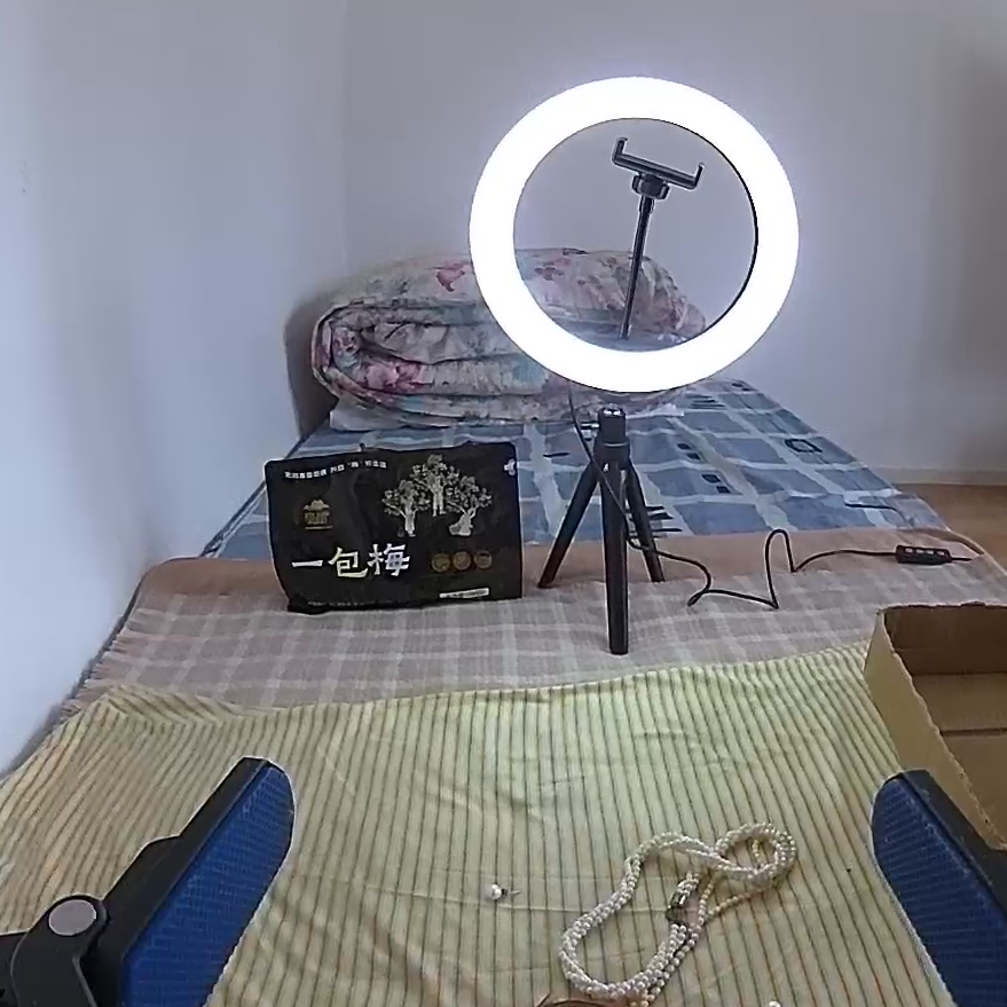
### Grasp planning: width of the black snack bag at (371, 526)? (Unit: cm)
Looks like 14.2 cm.

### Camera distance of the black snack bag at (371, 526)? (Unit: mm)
The black snack bag at (371, 526) sits about 620 mm away.

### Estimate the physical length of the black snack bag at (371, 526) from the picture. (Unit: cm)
That's around 23.1 cm.

